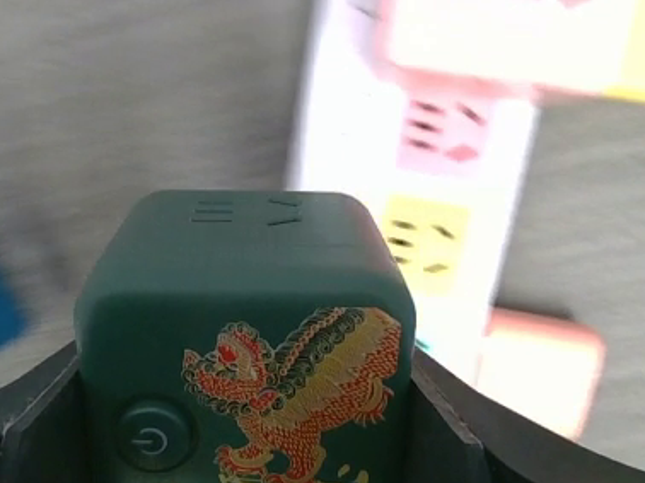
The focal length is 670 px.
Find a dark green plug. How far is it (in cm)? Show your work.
Location: (246, 320)
Edges: (81, 370), (408, 370)
Size in pixels = 408 - 81 = 327 px
True size ~ 5.4 cm
Depth = focal length * true size / size in pixels = 670 * 5.4 / 327 = 11.1 cm
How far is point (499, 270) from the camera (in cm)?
26.7
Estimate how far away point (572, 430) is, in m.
0.25
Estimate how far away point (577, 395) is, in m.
0.24
